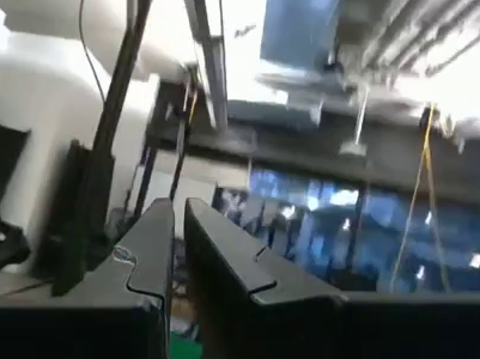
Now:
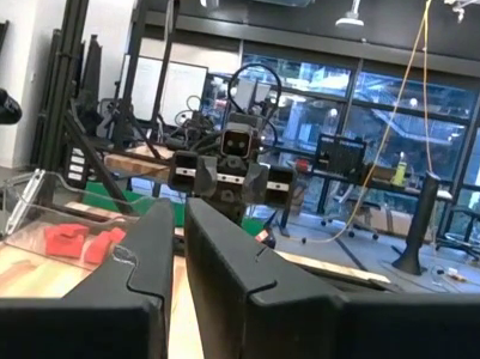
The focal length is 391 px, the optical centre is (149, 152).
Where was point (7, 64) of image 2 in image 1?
[24, 169]
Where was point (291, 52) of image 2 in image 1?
[298, 171]
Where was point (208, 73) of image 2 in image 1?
[218, 187]
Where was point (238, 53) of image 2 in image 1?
[247, 170]
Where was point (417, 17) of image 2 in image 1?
[418, 146]
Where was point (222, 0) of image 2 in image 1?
[231, 122]
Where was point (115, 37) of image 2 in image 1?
[129, 149]
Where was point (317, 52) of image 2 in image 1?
[325, 173]
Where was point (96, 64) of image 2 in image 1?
[108, 172]
